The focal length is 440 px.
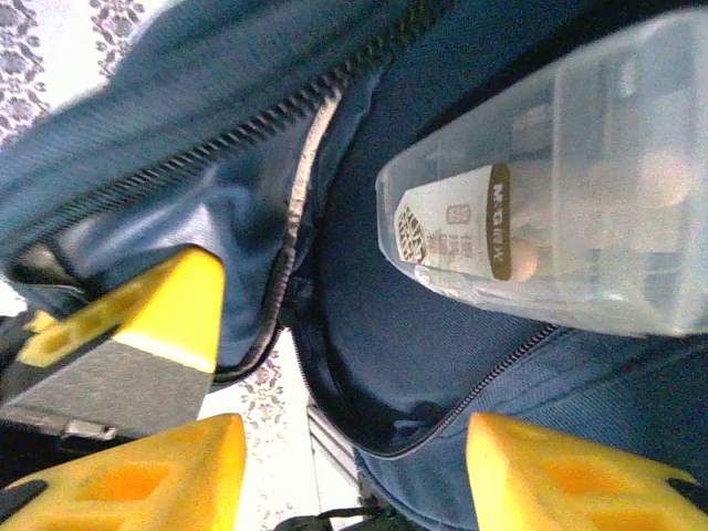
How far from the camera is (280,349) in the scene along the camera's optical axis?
2.303 feet

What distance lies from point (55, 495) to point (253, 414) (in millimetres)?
666

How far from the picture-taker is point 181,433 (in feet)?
0.261

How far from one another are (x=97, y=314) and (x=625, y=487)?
146 millimetres

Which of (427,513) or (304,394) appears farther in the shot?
(304,394)

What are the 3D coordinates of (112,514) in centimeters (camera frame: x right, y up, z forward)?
(-3.2, -3.3, 5.8)

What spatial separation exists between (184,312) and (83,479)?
0.261 ft

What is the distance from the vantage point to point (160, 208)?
5.33 inches

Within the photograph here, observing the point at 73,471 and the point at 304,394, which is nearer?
the point at 73,471

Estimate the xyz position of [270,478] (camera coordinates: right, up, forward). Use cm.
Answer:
(-13.4, -33.4, 69.4)

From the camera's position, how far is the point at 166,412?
0.484ft

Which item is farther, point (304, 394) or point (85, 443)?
point (304, 394)

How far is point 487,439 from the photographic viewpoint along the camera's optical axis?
8.2 centimetres

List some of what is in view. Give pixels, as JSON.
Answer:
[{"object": "clear case", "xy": [553, 210]}]

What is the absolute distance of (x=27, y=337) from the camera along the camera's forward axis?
147mm

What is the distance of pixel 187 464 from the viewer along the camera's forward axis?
0.225ft

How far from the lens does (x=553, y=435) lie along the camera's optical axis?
78 mm

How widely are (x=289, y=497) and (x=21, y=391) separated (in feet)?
2.182
